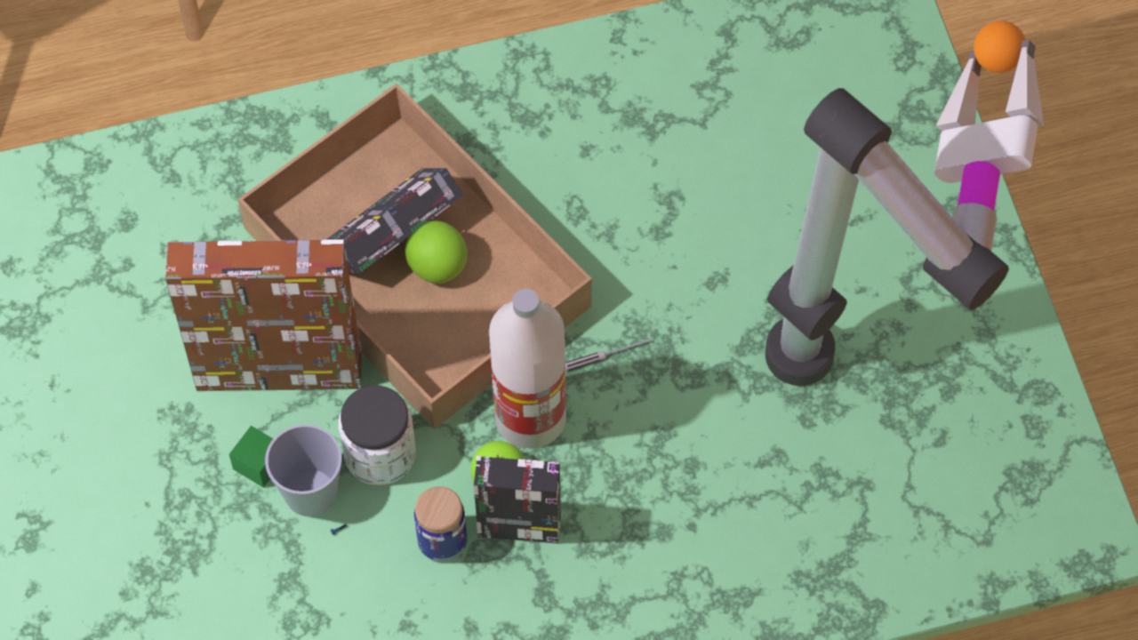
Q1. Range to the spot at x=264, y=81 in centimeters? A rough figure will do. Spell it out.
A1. four hundred fifty-four centimetres

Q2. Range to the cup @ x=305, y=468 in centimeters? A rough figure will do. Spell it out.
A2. three hundred fifty-six centimetres

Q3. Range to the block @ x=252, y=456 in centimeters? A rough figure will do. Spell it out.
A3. three hundred fifty-two centimetres

